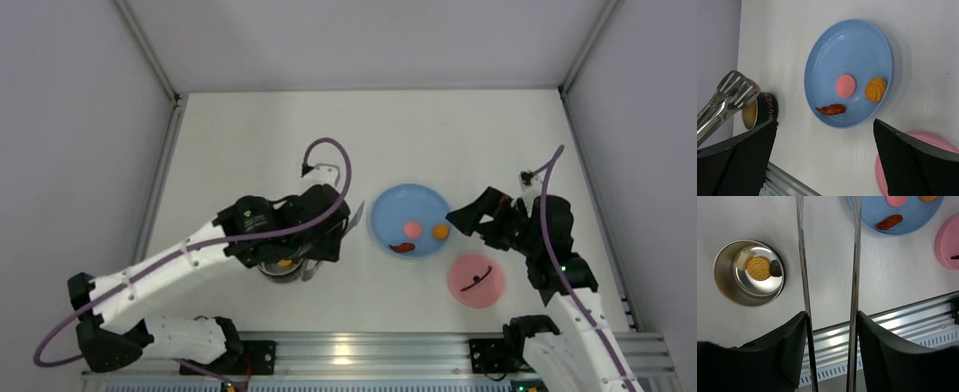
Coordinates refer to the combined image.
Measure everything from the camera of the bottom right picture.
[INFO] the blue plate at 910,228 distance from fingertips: 28.4 centimetres
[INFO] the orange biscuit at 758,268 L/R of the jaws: left
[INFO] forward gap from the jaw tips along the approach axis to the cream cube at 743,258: 16.4 centimetres
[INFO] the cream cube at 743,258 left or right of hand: left
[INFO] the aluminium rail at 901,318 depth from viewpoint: 38.9 centimetres
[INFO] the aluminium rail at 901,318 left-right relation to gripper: right
